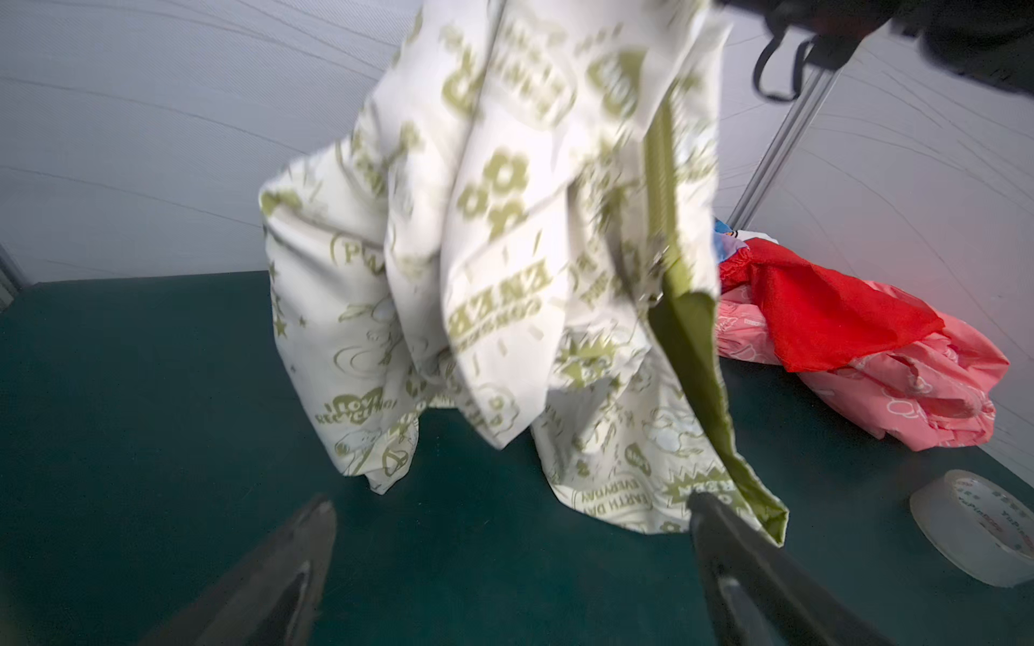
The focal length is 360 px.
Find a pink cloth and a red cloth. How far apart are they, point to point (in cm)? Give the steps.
Pink cloth: at (913, 391), depth ≈ 42.7 cm
Red cloth: at (835, 321), depth ≈ 45.8 cm
Gap across the image ≈ 10.2 cm
Depth gap = 45.8 - 42.7 = 3.1 cm
Straight-line distance = √(gap across the image² + depth gap²) = √(10.2² + 3.1²) = 10.7 cm
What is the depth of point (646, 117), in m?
0.134
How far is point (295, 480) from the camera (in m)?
0.316
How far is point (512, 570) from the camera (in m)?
0.297
